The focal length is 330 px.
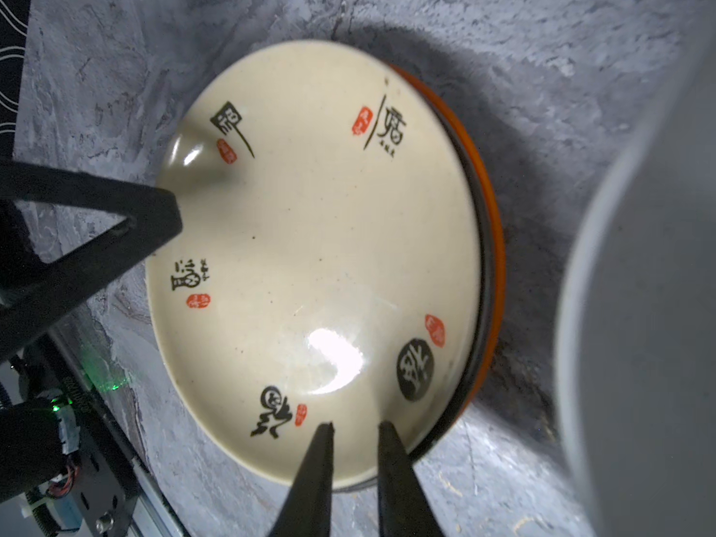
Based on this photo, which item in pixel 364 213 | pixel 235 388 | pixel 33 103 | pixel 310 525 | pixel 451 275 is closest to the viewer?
pixel 310 525

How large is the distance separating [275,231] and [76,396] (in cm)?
27.0

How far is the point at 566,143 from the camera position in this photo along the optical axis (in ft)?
0.343

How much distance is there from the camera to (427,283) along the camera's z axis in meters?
0.103

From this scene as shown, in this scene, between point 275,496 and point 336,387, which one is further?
point 275,496

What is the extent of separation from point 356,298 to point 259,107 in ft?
0.265

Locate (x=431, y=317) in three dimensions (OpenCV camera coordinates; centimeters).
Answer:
(2.3, 1.4, 10.1)

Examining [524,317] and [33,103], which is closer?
[524,317]

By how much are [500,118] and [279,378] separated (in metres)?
0.129

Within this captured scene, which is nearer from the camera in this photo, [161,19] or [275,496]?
[275,496]

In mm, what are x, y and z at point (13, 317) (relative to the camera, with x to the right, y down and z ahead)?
(-97, 13, 91)

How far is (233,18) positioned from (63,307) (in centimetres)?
15.9

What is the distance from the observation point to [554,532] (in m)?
0.115

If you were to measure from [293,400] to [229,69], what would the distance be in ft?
0.416

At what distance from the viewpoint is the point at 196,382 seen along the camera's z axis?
0.146m

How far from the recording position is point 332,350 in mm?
131

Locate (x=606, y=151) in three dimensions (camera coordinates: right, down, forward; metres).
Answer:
(0.077, -0.034, 0.100)

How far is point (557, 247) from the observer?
0.108 m

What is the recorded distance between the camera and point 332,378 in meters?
0.131

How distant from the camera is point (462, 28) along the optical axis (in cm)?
11.7

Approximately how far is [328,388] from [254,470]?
0.038 metres

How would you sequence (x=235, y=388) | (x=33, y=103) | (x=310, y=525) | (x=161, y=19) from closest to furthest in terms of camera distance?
(x=310, y=525) → (x=235, y=388) → (x=161, y=19) → (x=33, y=103)

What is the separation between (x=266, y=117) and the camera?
0.129 m
